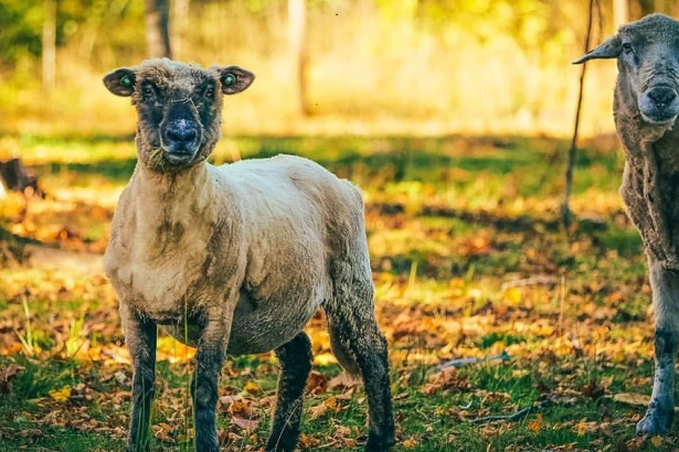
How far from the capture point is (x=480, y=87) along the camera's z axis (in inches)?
1767

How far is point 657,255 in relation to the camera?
14.2 metres

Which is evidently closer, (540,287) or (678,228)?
(678,228)

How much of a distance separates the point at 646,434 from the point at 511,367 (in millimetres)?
2581

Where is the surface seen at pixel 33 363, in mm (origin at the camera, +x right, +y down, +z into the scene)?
(-2088, 938, 15126)

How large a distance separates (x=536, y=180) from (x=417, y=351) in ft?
45.6

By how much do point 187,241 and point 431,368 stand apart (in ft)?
17.5

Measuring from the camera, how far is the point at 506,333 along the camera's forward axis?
17717 mm

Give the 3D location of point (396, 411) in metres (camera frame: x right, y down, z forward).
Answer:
(0.38, 1.22, 14.48)

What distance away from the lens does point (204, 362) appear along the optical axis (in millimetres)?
10977

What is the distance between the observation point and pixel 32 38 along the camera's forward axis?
60978mm

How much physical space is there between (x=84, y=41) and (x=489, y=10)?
21575 millimetres

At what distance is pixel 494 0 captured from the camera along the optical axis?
41.0 meters

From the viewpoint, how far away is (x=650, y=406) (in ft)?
45.6

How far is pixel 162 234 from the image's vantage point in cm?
1091

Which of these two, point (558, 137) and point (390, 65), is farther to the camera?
point (390, 65)

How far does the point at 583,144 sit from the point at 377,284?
15136mm

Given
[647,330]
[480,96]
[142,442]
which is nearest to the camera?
[142,442]

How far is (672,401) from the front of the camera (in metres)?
13.9

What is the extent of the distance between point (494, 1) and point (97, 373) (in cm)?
2660

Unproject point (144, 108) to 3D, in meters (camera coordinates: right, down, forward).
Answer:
(-0.95, -0.57, 10.82)

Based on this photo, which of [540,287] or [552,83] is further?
[552,83]

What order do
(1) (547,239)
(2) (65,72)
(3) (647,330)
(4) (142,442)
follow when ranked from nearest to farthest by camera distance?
(4) (142,442), (3) (647,330), (1) (547,239), (2) (65,72)
